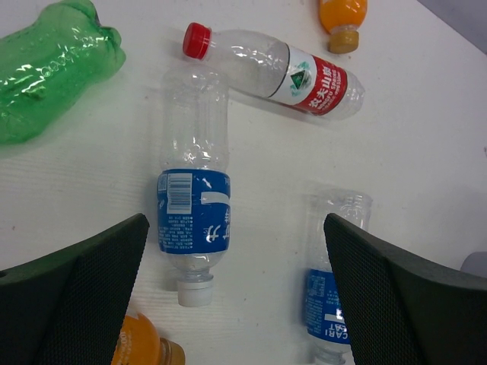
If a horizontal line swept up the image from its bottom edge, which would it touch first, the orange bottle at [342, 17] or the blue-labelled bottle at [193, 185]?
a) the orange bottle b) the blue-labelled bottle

b

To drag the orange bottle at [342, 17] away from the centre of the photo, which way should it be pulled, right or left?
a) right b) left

a

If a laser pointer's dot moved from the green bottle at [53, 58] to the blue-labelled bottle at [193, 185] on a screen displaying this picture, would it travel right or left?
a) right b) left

a

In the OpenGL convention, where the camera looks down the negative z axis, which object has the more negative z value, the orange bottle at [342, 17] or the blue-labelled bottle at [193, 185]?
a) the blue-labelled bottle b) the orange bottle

b

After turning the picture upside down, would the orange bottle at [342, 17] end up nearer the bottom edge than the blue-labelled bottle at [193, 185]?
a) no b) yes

b

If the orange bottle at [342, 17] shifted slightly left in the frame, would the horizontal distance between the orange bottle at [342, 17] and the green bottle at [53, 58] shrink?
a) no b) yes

b

